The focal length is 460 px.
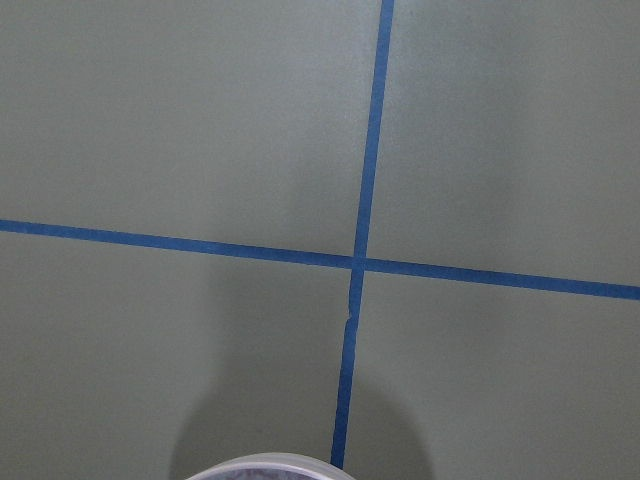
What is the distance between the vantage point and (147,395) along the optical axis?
0.38 metres

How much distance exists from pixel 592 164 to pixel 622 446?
21.0 cm

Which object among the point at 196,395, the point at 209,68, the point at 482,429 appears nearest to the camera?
the point at 482,429

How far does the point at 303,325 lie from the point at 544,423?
194mm

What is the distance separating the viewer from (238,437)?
0.36 m

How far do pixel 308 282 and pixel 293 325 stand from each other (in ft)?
0.12

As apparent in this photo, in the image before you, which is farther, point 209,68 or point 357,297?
point 209,68

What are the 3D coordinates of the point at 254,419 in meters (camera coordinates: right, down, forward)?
(-0.053, 0.143, 0.364)

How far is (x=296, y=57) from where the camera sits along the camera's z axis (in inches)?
15.35

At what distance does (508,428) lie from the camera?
0.34 m

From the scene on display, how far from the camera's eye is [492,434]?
0.34 meters

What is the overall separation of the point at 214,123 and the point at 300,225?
115 millimetres

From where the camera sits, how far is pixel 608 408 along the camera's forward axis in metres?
0.34

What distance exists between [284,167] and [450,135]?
136 mm

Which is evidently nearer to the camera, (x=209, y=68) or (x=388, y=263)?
(x=388, y=263)

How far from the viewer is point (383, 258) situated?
0.37 m

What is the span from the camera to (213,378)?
37.1 centimetres

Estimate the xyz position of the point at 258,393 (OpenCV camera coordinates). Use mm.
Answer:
(-50, 123, 366)

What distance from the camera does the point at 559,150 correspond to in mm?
359

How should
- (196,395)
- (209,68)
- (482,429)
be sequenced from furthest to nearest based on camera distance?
1. (209,68)
2. (196,395)
3. (482,429)

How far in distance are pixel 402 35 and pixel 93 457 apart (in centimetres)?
42.8

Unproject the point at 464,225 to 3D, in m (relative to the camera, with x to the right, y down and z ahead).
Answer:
(0.112, -0.010, 0.362)

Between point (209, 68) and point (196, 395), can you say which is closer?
point (196, 395)
